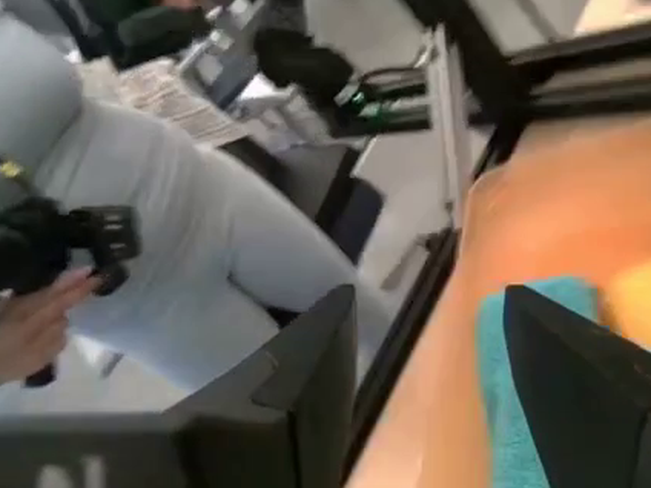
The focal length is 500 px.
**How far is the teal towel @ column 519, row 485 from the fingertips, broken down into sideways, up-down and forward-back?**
Right by 0.040 m; down by 0.103 m; forward by 0.050 m

